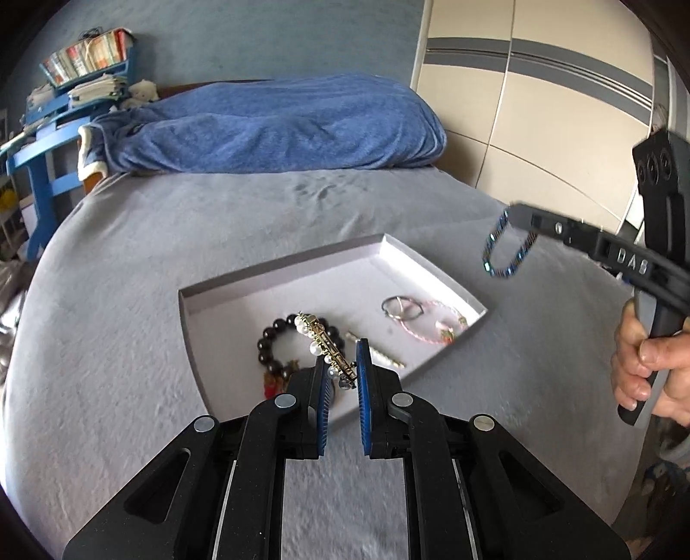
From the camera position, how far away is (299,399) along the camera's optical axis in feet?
0.270

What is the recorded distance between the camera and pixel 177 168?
65.6 centimetres

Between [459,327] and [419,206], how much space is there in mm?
420

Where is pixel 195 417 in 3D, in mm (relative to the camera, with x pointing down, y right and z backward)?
(110, -125, -176)

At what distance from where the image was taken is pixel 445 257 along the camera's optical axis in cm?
44.0

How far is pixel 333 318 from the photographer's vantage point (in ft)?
0.948

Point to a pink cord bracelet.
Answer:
[436, 330]

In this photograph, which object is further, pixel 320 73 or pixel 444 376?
pixel 320 73

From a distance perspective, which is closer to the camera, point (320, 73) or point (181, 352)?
point (181, 352)

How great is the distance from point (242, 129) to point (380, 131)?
1.588 feet

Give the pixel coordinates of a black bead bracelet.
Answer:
(276, 345)

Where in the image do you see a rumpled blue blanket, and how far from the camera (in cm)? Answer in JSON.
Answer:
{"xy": [276, 129], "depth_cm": 74.7}

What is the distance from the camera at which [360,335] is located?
0.902ft

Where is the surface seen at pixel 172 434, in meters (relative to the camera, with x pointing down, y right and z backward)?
(0.122, -0.141, -0.157)

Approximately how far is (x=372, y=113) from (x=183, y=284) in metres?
0.915

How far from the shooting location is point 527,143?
1.017m

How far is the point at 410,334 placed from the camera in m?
0.283

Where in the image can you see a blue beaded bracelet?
[505, 252]

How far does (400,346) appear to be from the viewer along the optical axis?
0.269 meters

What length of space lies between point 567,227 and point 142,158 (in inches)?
37.79

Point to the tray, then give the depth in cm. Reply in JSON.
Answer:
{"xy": [436, 282], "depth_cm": 33.6}

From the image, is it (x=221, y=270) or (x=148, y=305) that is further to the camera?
(x=221, y=270)

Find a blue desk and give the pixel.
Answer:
(39, 147)
